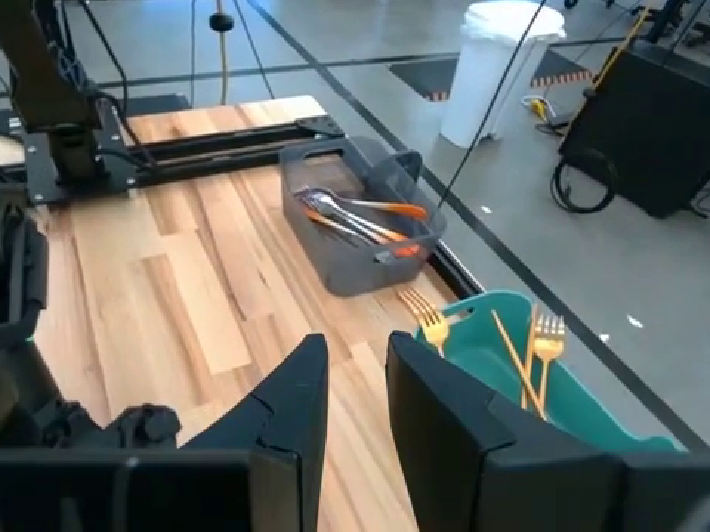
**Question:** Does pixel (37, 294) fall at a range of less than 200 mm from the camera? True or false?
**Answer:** false

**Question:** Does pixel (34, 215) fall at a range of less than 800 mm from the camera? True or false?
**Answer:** true

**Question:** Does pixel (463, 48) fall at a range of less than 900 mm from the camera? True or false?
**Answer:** false

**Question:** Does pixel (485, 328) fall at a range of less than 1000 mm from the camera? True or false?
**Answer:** true

